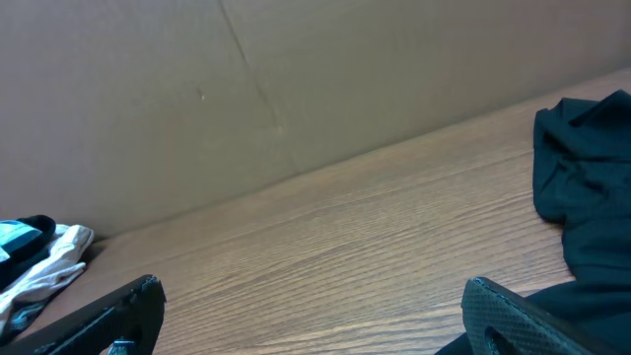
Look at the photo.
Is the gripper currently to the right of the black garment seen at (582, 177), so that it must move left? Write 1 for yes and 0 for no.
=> 0
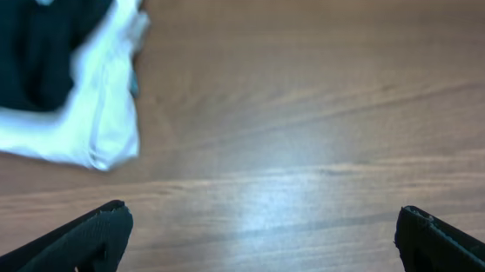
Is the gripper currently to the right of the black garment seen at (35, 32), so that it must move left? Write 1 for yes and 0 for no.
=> 1
